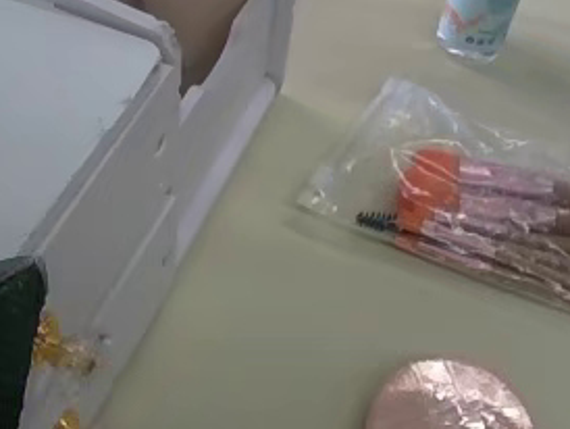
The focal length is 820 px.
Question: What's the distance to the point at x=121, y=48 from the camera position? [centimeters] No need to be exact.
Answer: ~20 cm.

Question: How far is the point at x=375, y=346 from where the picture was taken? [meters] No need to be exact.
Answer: ~0.29 m.

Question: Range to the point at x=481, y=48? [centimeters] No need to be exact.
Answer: ~39 cm.

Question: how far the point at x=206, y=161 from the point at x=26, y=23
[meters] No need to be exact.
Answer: ~0.11 m.

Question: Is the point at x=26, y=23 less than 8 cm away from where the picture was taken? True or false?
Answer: False.

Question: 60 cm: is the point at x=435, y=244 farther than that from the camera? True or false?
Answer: False.

